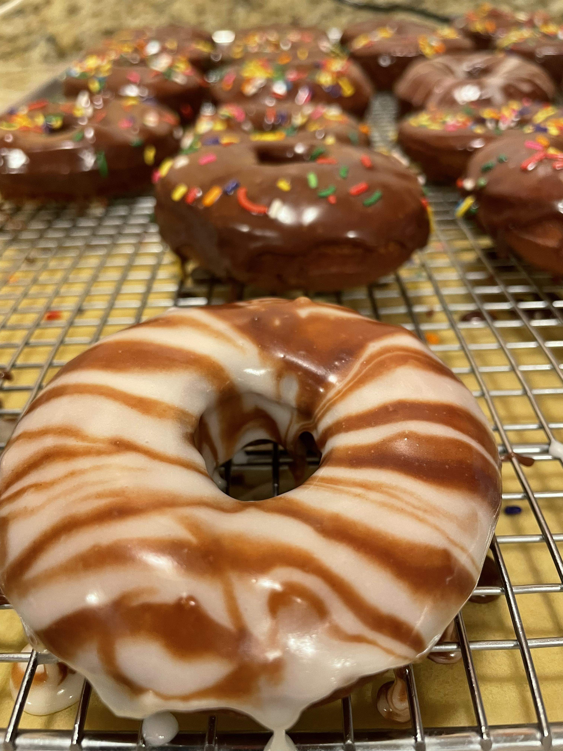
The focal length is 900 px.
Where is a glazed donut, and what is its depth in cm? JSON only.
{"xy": [292, 212], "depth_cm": 25.0}
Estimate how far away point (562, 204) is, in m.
0.254
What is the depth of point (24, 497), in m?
0.169
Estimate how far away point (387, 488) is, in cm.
16.8
